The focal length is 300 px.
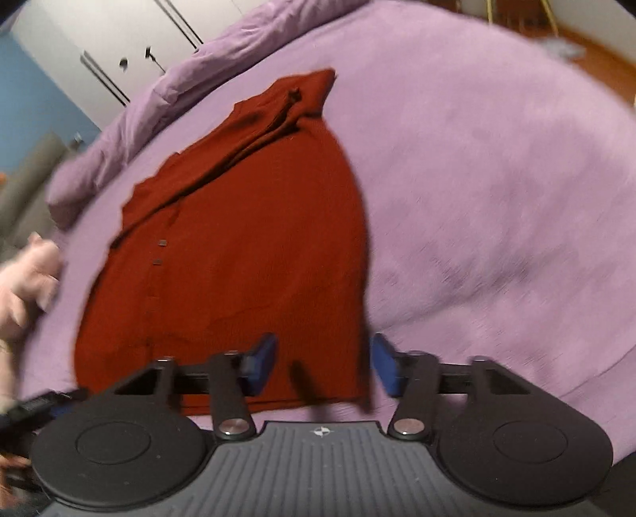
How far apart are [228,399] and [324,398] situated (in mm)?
98

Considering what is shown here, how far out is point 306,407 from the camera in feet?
0.52

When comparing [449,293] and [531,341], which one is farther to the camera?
[449,293]

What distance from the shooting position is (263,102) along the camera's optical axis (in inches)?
15.67

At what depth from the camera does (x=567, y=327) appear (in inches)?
4.35

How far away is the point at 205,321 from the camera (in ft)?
0.74

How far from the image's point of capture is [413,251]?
17.2 centimetres

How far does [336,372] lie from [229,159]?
0.31 metres

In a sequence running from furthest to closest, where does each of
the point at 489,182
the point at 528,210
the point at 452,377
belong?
1. the point at 489,182
2. the point at 528,210
3. the point at 452,377

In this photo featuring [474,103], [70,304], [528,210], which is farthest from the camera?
[70,304]

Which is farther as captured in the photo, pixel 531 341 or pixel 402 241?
pixel 402 241

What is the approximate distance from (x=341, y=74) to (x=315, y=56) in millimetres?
185

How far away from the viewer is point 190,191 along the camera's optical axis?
0.38 m

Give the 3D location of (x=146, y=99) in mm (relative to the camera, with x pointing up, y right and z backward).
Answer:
(623, -638, -809)

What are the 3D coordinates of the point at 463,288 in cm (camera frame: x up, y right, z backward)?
(-0.9, 7.6, -14.7)

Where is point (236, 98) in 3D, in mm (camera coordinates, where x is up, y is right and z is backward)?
(395, -196, -577)

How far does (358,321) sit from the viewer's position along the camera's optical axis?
0.16m

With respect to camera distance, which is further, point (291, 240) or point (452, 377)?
point (291, 240)

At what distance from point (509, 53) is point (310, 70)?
1.114ft

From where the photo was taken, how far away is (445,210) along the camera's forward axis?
17.5 cm

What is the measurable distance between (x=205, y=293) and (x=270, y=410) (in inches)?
4.87

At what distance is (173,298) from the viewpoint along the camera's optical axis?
10.48 inches

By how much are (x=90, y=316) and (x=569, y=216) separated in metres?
0.59
